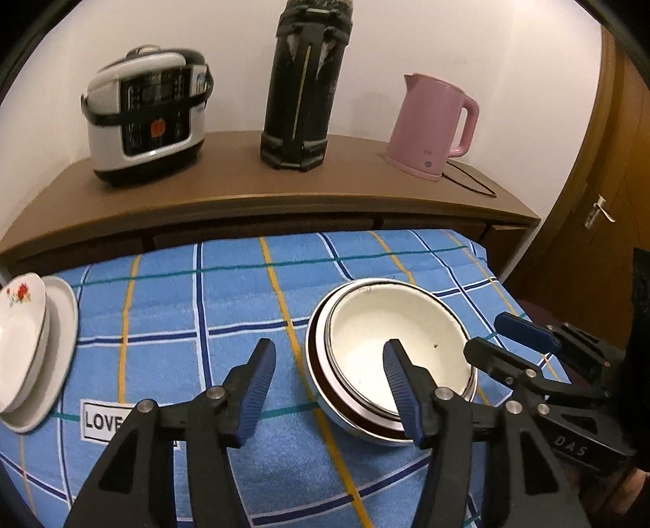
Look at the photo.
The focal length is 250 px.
Q1. which is nearer, the point at [527, 219] or the point at [195, 206]
A1. The point at [195, 206]

Q2. Judging by depth only, is the point at [471, 410] nearer to the viewer than the point at [297, 241]? Answer yes or no.
A2. Yes

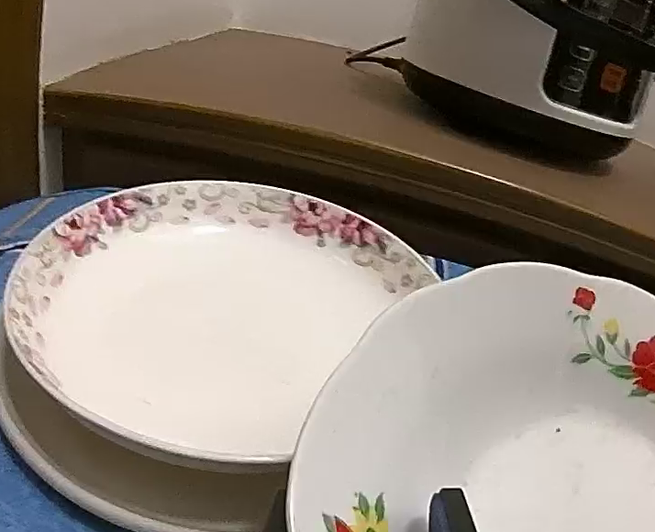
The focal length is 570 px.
Q3. which is nearer, the point at [227, 382] or the point at [571, 157]
A3. The point at [227, 382]

Q4. Judging by depth only, is the point at [82, 305] nearer to the viewer than the point at [138, 494]? Answer yes or no.
A4. No

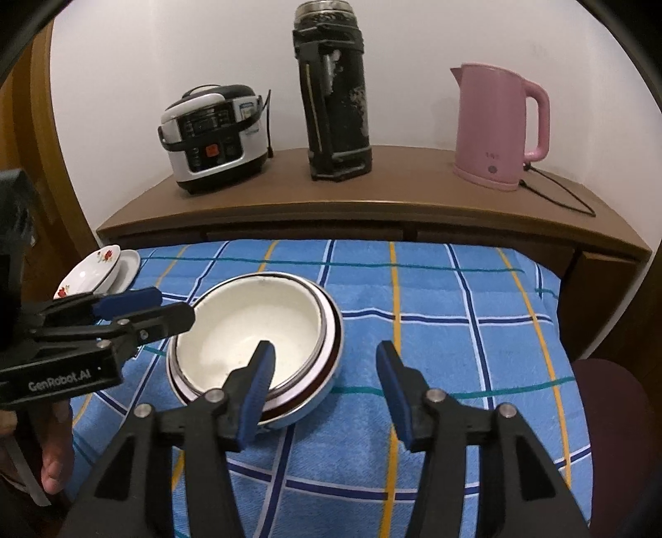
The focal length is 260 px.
Q5. which is nearer, the point at [497, 308] or the point at [166, 294]
A5. The point at [497, 308]

Q6. Judging by depth only, is the point at [454, 91] nearer to the viewer than the point at [520, 195]? Answer yes or no.
A6. No

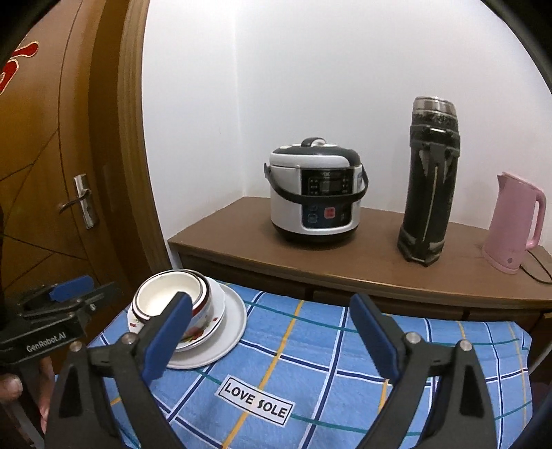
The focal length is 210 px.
Q7. which is nearer, the point at [220, 91] or the point at [428, 231]
A7. The point at [428, 231]

Q8. Judging by depth only, is the point at [382, 231] nearer to the viewer than the point at [153, 121]? Answer yes or no.
A8. No

